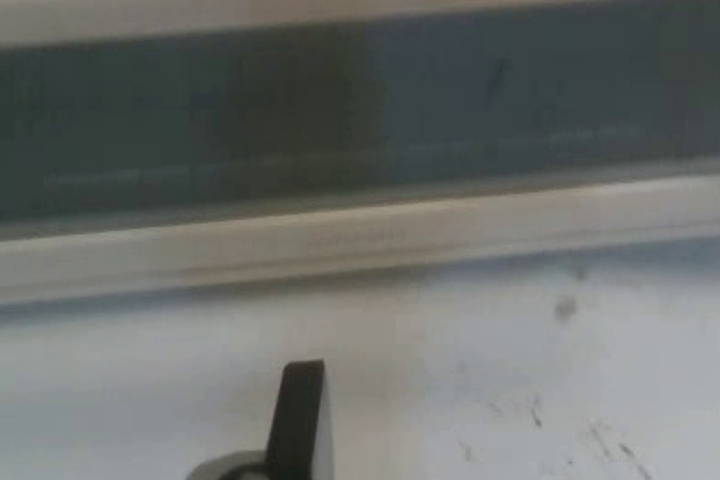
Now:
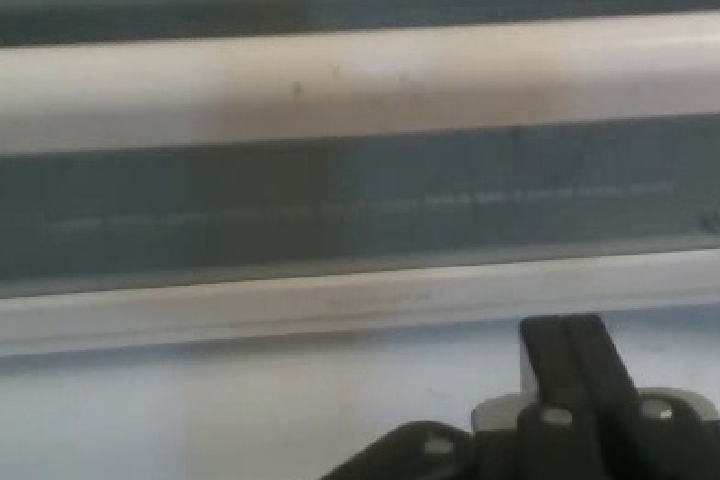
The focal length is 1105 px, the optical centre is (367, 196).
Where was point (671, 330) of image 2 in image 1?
[646, 268]
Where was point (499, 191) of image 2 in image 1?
[474, 138]
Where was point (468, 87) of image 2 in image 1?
out of view
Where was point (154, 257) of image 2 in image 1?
[142, 210]
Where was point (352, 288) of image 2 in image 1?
[327, 226]
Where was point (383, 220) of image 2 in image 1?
[363, 169]
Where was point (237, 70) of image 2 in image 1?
out of view
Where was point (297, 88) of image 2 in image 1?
out of view
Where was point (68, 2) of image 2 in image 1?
out of view
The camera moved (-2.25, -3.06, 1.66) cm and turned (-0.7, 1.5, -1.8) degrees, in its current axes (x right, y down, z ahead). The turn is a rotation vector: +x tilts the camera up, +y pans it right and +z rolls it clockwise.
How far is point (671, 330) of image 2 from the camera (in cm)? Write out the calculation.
Same point in image 1: (646, 268)
Lens distortion: small
Without the rotation = (646, 268) rotated by (0.7, -1.5, 1.8) degrees = (613, 262)
Shift in y = 262 - 330 = -68 px
Pixels from centre = 262 - 196 = 66 px
Depth = (focal length * move down - pixels from centre * move ahead) / shift = (1105 * (-3.06) - 66 * 1.66) / (-68) = (-3381.3 - 109.56) / (-68) = -3490.86 / (-68) = 51.3 cm
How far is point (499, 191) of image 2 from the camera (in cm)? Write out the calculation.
Same point in image 1: (474, 138)
Lens distortion: small
Without the rotation = (474, 138) rotated by (0.7, -1.5, 1.8) degrees = (447, 128)
Shift in y = 128 - 191 = -63 px
Pixels from centre = 128 - 196 = -68 px
Depth = (focal length * move down - pixels from centre * move ahead) / shift = (1105 * (-3.06) - (-68) * 1.66) / (-63) = (-3381.3 - (-112.88)) / (-63) = -3268.42 / (-63) = 51.9 cm
